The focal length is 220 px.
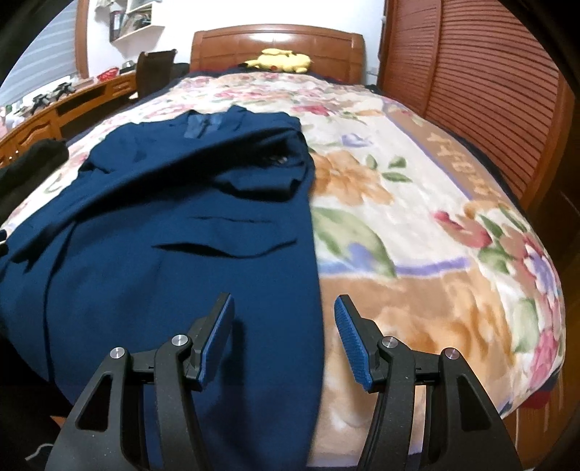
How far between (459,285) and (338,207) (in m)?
0.15

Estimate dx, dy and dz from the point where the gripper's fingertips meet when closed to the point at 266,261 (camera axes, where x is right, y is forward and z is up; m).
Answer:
(-0.013, 0.036, 0.021)

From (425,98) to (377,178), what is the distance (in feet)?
2.74

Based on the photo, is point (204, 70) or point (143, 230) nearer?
point (143, 230)

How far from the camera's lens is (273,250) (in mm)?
173

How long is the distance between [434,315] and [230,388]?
15.0cm

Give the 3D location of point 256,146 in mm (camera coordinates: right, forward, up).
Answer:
(-34, 269, 121)

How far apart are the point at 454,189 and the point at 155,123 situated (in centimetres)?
70.4

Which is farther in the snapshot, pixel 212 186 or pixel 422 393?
pixel 212 186

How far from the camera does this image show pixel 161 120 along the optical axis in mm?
540

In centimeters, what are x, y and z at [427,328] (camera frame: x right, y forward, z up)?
(10.5, 12.8, -6.4)

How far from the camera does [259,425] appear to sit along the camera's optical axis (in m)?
0.08

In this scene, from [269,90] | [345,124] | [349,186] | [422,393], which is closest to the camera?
[422,393]

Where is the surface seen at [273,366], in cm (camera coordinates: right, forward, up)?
(-0.5, 11.0, -7.0)

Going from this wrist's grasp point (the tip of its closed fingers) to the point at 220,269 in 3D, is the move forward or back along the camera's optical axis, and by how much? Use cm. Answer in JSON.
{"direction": "forward", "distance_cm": 2.9}

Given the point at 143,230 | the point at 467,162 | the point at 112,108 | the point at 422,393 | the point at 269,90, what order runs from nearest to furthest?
the point at 422,393
the point at 143,230
the point at 467,162
the point at 269,90
the point at 112,108

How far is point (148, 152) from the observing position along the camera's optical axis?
1.070 ft

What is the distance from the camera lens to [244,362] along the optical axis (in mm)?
111

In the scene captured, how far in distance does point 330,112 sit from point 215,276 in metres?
0.62

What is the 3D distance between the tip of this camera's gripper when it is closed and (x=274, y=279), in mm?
26

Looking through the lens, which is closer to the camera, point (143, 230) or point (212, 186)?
point (143, 230)

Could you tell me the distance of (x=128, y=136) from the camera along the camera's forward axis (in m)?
0.32

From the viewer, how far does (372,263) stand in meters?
0.18

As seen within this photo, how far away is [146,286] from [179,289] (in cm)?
2.7

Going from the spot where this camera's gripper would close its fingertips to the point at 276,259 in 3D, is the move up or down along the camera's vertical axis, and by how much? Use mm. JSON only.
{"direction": "up", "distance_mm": 22}

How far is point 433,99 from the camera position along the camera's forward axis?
0.65m

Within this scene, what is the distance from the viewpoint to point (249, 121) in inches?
16.73
